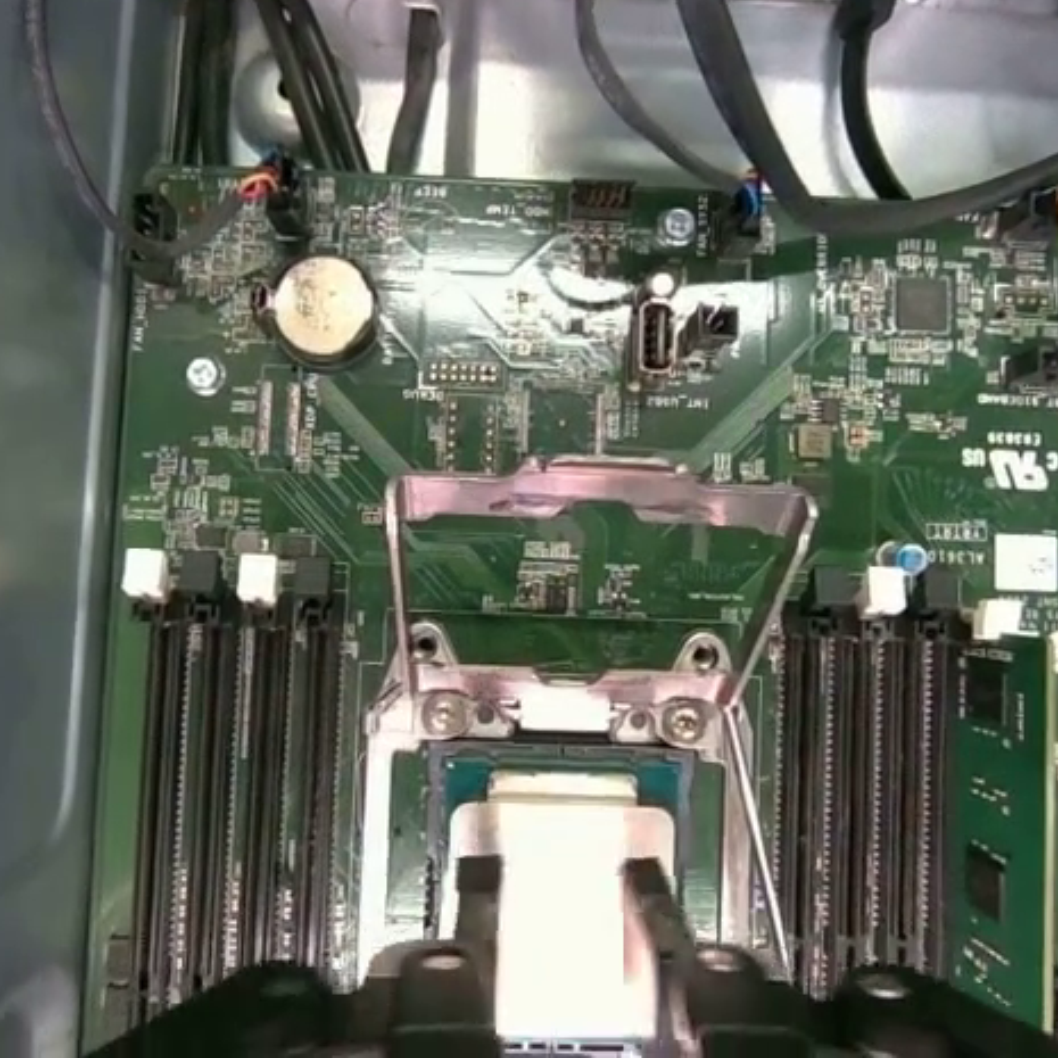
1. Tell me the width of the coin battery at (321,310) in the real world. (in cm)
approximately 2.1 cm
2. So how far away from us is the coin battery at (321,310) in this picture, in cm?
approximately 17.7 cm
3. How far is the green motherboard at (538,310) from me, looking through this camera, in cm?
approximately 18.4 cm
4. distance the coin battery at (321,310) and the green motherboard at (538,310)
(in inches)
approximately 1.7 in
